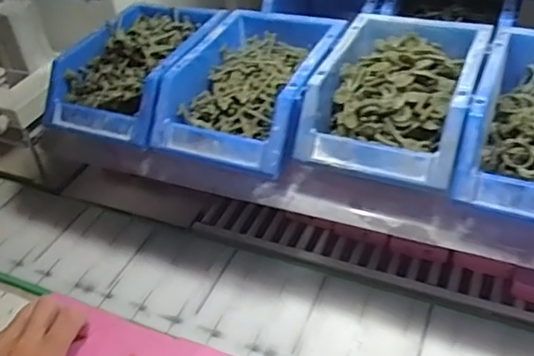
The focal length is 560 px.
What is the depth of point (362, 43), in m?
0.443
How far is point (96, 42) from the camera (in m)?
0.532
